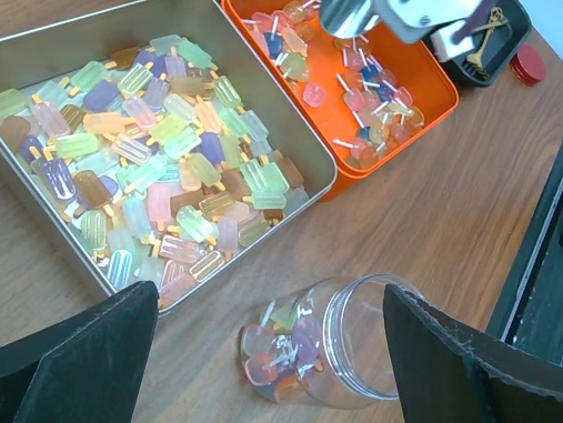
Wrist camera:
Depth to the spot at pixel <215, 168>, please. (Unit: inches) Format: JSON
Answer: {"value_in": 13.4}
Find the distance between the spot at pixel <303, 127> and the camera. (Unit: inches) Format: JSON
Answer: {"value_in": 13.5}
For this image, determine the depth of the spot at pixel <221, 31>. (Unit: inches) Format: JSON
Answer: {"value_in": 13.6}
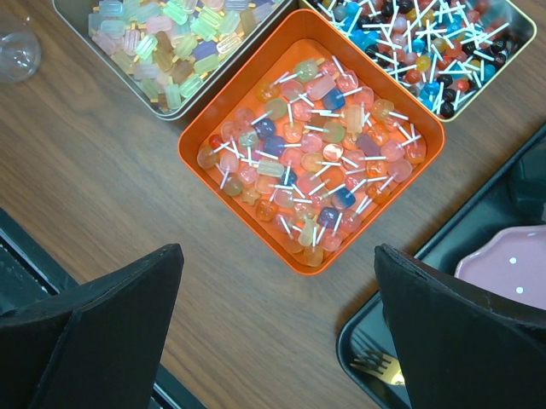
Depth to the spot at pixel <40, 138>, please. (Unit: inches) Format: JSON
Answer: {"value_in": 15.6}
Find the distance between the spot at pixel <104, 256> and the camera. (Unit: inches) Format: JSON
Answer: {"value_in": 15.2}
For this image, determine the depth of the spot at pixel <227, 64>. (Unit: inches) Format: JSON
Answer: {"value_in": 12.1}
